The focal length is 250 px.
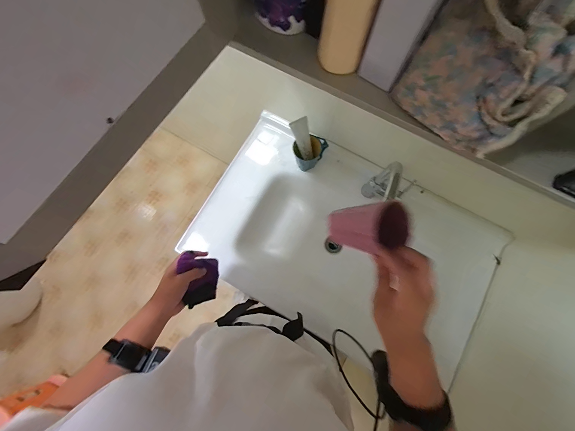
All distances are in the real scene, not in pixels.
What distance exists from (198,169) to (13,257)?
1.408 metres

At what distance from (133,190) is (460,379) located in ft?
5.866

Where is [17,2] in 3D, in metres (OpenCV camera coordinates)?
(-0.161, -0.127, 0.152)

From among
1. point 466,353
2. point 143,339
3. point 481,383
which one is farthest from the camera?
point 466,353

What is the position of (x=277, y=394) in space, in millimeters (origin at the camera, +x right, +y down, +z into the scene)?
(-11, 191, 271)

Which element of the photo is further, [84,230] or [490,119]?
[84,230]

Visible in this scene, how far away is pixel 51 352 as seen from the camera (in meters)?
1.431

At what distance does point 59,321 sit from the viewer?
1.438 m

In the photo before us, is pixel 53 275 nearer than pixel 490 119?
No

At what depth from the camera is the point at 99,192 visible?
339 millimetres

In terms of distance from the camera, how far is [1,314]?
1.396 m

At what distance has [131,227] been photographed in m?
1.590

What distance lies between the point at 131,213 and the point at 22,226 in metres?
1.494

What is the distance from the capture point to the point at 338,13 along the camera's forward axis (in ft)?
1.035

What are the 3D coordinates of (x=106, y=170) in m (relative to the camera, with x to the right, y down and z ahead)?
(-0.234, -0.058, 0.329)

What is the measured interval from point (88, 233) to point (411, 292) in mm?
1819

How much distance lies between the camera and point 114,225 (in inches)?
61.91

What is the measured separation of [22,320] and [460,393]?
2159 mm

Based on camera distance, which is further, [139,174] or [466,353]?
[139,174]

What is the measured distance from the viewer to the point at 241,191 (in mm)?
789

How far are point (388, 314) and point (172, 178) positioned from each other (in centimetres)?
159.8

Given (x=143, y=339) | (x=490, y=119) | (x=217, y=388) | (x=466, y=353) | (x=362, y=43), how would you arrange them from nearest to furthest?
(x=217, y=388), (x=490, y=119), (x=362, y=43), (x=143, y=339), (x=466, y=353)

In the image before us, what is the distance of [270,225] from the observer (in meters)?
0.835
